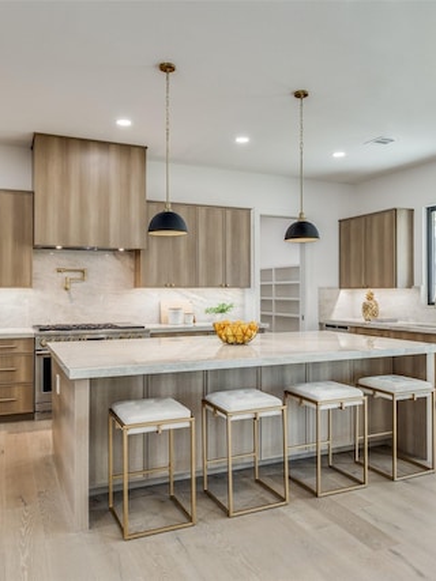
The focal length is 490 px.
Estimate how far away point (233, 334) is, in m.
3.451
